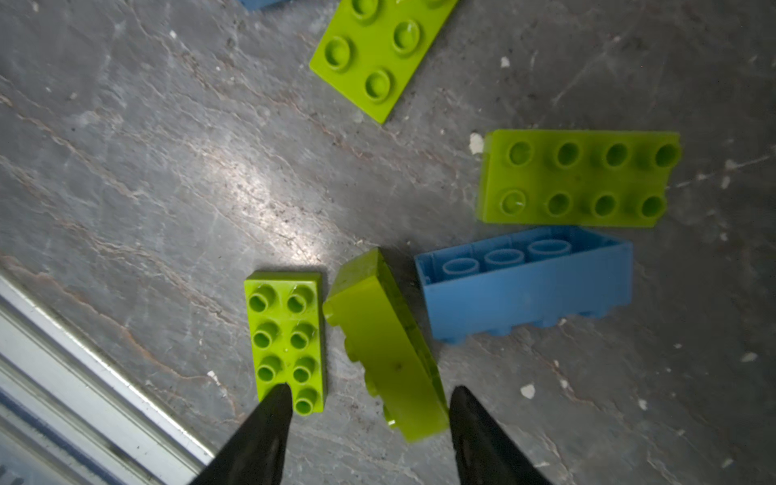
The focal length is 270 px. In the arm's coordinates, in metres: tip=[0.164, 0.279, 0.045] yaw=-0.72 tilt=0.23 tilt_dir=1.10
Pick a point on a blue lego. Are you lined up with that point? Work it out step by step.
Blue lego: at (532, 277)
Spot straight below the gripper: (369, 388)
Error right in the picture ≈ 0.052 m
Error up in the picture ≈ 0.041 m
Picture right, in the arm's axes = (cos(yaw), sin(yaw)) = (cos(-0.72), sin(-0.72)) = (0.752, -0.659)
Picture up, in the arm's axes = (-sin(yaw), cos(yaw)) = (0.659, 0.752)
Move = error right · picture right + error up · picture up = 0.052 · (0.752, -0.659) + 0.041 · (0.659, 0.752) = (0.066, -0.003) m
New position = tip + move = (0.164, 0.279) + (0.066, -0.003) = (0.230, 0.276) m
Distance to move = √(0.066² + (-0.003)²) = 0.066 m
Lined up (within 0.02 m)? 0.066 ≥ 0.02, so no
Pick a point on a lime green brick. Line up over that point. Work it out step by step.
Lime green brick: at (556, 177)
Spot straight below the gripper: (369, 388)
Error right in the picture ≈ 0.066 m
Error up in the picture ≈ 0.070 m
Picture right, in the arm's axes = (cos(yaw), sin(yaw)) = (cos(-0.72), sin(-0.72)) = (0.752, -0.659)
Picture up, in the arm's axes = (-sin(yaw), cos(yaw)) = (0.659, 0.752)
Move = error right · picture right + error up · picture up = 0.066 · (0.752, -0.659) + 0.070 · (0.659, 0.752) = (0.096, 0.009) m
New position = tip + move = (0.164, 0.279) + (0.096, 0.009) = (0.260, 0.288) m
Distance to move = √(0.096² + 0.009²) = 0.096 m
Lined up before moving (within 0.02 m)? 0.096 ≥ 0.02, so no
